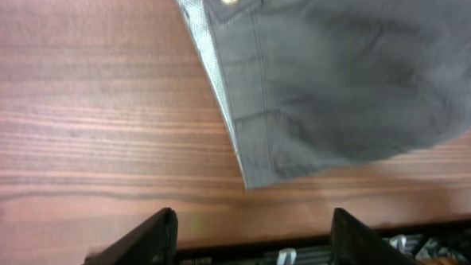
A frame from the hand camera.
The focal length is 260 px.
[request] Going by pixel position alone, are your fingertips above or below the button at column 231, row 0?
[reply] Below
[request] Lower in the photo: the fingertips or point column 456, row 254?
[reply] Point column 456, row 254
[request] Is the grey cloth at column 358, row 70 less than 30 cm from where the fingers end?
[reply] Yes
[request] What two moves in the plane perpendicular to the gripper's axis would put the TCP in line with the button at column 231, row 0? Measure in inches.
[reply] Left: 0.7 in; up: 2.9 in
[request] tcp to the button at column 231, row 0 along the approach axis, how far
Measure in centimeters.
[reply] 16.1 cm
